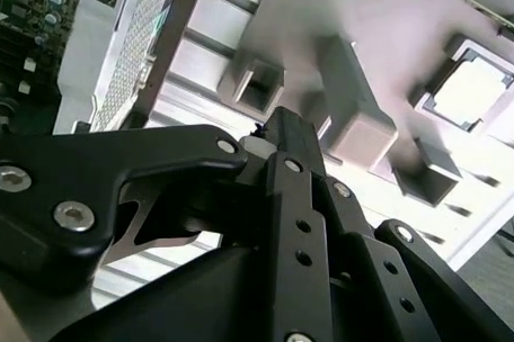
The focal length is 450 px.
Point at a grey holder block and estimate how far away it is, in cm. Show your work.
Location: (431, 183)
Opposite edges: (411, 197), (444, 152)
Size in pixels = sqrt((444 - 411)**2 + (197 - 152)**2) = 56 px
Real size ~ 4.7 cm
Distance from the camera = focal length * real size / size in pixels = 450 * 4.7 / 56 = 37.8 cm
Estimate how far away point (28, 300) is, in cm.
6.9
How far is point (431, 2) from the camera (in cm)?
32.3
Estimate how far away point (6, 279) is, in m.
0.070
